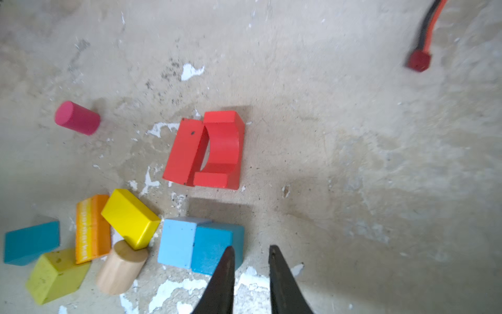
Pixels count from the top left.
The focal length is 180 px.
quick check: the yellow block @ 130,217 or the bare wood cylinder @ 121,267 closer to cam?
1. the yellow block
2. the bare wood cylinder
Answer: 2
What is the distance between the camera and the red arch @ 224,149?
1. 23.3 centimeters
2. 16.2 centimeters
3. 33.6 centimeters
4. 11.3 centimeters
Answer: 2
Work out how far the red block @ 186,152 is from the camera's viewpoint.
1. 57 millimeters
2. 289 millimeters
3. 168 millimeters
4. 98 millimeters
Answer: 3
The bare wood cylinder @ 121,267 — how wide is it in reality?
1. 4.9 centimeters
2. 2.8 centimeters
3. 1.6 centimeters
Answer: 2
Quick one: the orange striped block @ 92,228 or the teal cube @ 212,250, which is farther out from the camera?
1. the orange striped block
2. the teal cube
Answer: 1
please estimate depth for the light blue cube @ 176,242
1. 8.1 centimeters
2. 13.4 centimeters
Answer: 2
